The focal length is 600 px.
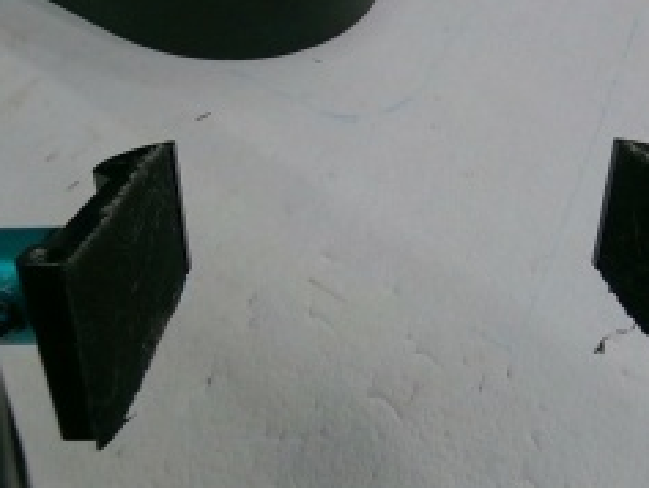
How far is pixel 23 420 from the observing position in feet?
0.512

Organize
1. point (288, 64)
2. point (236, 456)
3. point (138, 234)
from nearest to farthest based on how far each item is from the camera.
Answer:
1. point (138, 234)
2. point (236, 456)
3. point (288, 64)

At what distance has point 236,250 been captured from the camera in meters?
0.189

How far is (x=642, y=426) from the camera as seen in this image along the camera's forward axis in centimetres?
17.3

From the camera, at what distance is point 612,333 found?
188mm

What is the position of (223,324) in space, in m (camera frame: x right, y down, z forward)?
(-0.029, 0.023, 0.176)

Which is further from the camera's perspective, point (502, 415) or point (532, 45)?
point (532, 45)

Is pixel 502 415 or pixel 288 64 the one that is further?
pixel 288 64

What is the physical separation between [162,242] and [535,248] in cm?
14.2

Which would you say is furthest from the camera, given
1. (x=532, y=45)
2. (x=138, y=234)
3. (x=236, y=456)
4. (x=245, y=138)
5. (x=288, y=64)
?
(x=532, y=45)

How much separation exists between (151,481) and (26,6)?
19.2 cm

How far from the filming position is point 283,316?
179 mm

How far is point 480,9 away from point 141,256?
0.236m

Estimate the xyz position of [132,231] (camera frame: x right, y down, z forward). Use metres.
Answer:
(-0.029, -0.002, 0.090)

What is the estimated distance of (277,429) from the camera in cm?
16.2

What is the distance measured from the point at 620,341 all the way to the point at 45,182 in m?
0.191

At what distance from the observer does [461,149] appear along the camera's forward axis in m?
0.224

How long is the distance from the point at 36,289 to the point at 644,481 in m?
0.166

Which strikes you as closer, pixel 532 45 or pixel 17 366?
pixel 17 366

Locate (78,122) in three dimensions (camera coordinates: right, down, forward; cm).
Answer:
(-8.6, -4.3, 20.9)

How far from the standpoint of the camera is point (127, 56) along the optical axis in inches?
9.03

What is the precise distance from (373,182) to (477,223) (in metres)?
0.039

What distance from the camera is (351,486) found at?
6.16 inches
